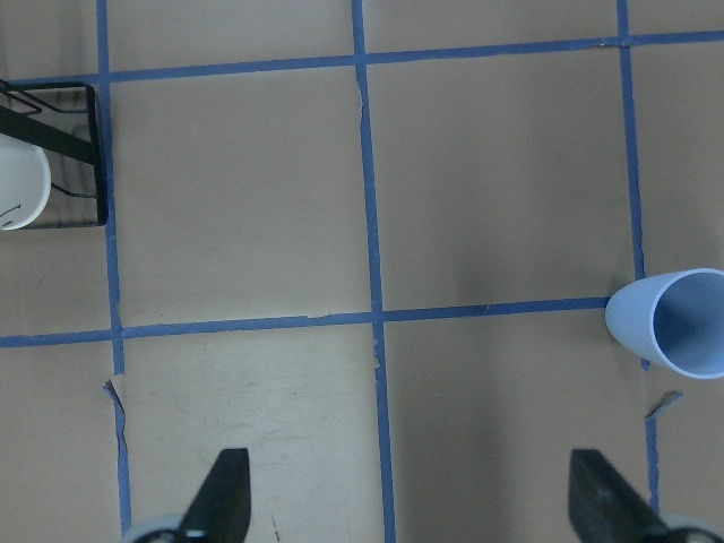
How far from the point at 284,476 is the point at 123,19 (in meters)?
0.45

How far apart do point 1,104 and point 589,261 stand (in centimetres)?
55.2

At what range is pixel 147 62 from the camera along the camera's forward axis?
48.7cm

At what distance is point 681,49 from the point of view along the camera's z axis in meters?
0.48

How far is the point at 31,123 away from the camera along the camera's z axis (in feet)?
1.26

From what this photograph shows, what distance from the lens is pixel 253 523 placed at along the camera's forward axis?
47.7 centimetres

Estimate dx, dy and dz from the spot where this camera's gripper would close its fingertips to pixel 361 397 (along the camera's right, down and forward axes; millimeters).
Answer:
(-16, 55, 317)

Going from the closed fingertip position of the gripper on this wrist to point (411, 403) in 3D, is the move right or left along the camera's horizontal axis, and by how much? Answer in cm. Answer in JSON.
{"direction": "right", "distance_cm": 2.9}

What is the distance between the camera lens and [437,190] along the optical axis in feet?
1.58

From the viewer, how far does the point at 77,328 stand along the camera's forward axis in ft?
1.58

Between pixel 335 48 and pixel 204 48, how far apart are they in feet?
0.40

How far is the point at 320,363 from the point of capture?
47.8cm

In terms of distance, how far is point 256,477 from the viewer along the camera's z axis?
1.566ft

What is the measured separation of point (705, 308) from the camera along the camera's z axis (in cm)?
42.8

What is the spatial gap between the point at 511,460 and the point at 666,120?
0.34m

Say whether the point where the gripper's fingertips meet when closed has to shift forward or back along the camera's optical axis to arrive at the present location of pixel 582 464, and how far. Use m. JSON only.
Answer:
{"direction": "back", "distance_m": 0.023}

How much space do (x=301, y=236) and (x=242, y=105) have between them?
133mm

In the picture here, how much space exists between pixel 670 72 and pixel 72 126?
54.6cm

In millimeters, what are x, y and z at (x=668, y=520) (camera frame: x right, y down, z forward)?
(274, 224, 472)

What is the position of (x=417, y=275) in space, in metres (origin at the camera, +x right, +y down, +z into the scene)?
(0.048, 0.002, 0.479)

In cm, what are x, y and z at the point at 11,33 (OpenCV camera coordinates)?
(-33.2, -22.6, 48.9)

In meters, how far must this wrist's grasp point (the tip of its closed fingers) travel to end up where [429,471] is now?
0.34
